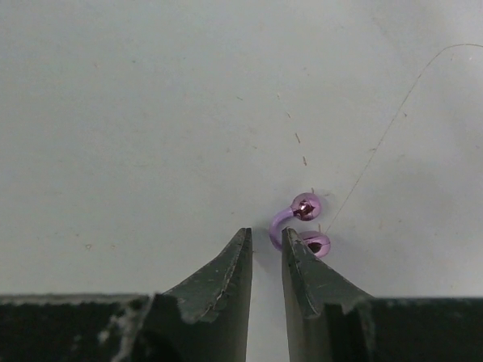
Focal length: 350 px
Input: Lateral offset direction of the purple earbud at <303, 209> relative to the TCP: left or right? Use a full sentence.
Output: In the photo, the purple earbud at <303, 209> is found to the right of the gripper.
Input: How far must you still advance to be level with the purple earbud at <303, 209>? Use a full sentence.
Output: The purple earbud at <303, 209> lies ahead of the gripper tips, along the gripper axis, by 0.016 m.
